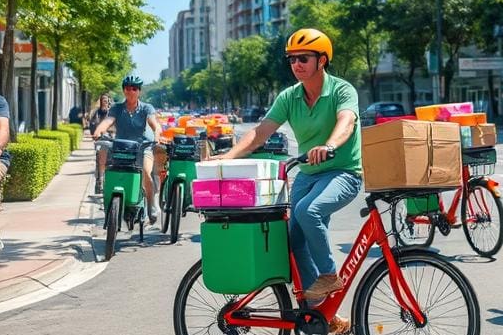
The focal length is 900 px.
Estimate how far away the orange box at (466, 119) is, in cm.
918.4
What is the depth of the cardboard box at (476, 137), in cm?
900.0
